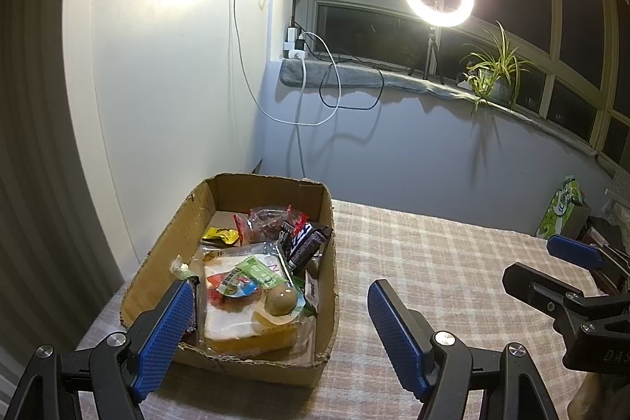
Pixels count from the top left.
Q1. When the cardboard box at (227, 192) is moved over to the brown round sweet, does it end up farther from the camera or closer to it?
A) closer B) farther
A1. A

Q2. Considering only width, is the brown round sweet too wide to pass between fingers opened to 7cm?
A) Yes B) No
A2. B

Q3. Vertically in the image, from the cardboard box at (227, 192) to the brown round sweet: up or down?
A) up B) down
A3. B

